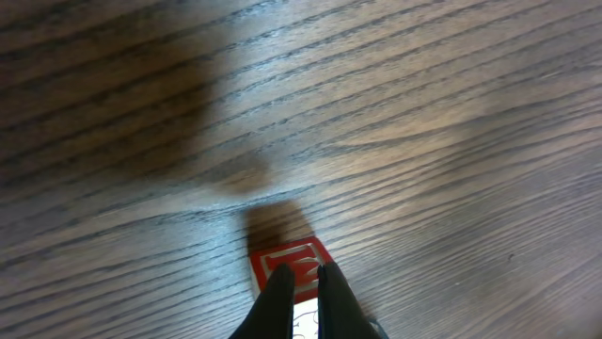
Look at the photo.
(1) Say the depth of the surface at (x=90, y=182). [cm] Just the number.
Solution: 9.1
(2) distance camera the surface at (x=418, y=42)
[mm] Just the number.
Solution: 110
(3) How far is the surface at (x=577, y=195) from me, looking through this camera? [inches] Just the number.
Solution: 7.6
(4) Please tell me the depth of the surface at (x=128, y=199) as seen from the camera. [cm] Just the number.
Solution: 9.7
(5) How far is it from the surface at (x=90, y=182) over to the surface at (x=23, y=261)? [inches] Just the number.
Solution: 1.3
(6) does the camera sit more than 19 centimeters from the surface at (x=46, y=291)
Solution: no
